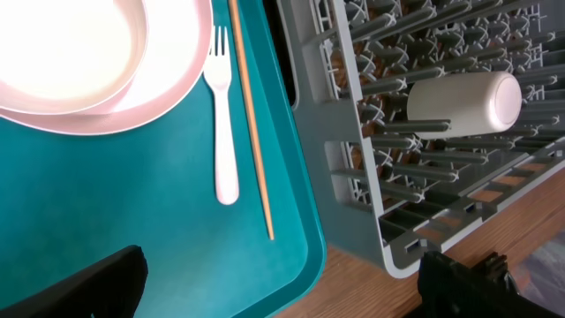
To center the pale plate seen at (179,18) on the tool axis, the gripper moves 8.7 cm to the left and 7.4 cm up.
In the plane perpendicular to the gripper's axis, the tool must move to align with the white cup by 18.0 cm to the right and 0.6 cm up.
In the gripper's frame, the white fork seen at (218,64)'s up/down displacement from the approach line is 3.6 cm up.
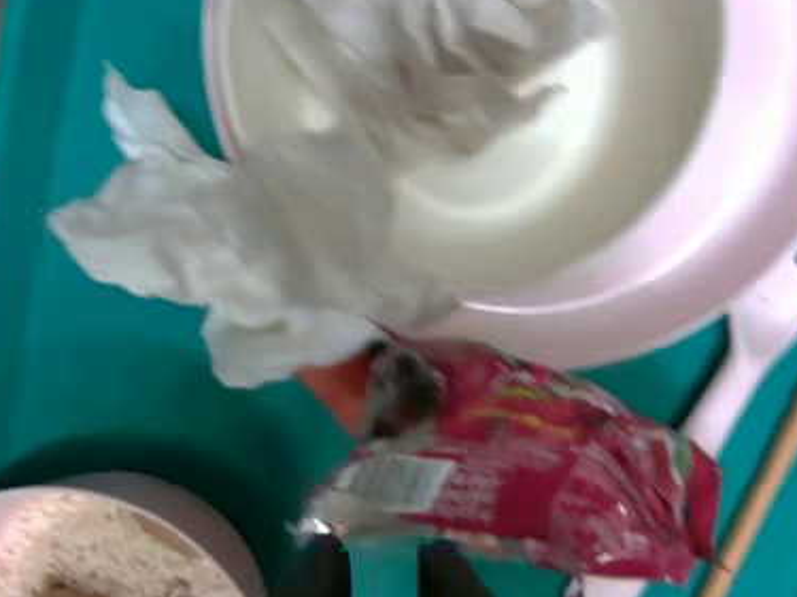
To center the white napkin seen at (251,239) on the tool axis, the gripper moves 2.7 cm to the left and 2.4 cm up.
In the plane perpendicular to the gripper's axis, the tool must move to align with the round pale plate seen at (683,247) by 9.1 cm to the right and 0.2 cm up.
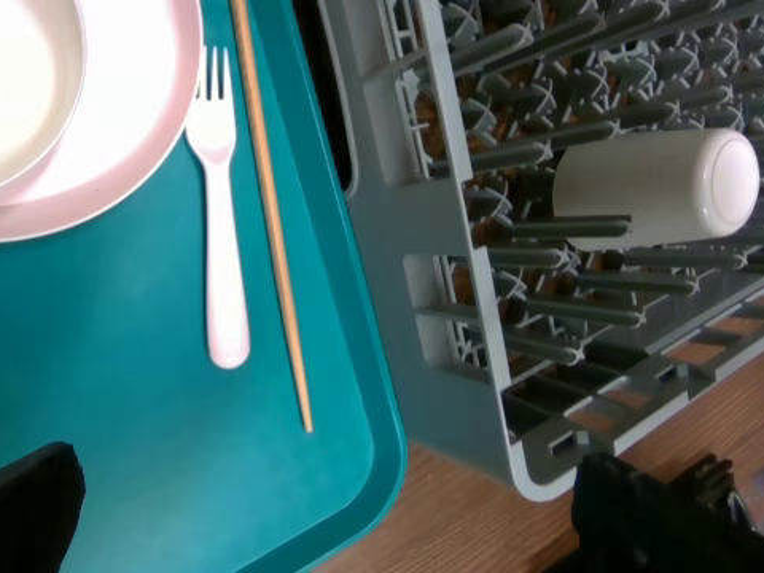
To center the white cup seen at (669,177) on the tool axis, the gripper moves 18.0 cm to the right and 0.6 cm up.
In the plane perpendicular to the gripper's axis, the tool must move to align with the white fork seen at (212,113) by 5.8 cm to the left and 3.7 cm up.
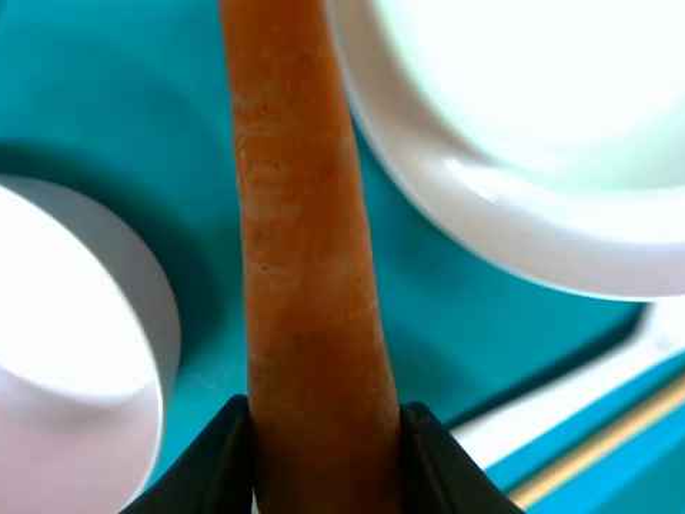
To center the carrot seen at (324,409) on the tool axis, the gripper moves 0.0 cm to the right and 1.4 cm up.
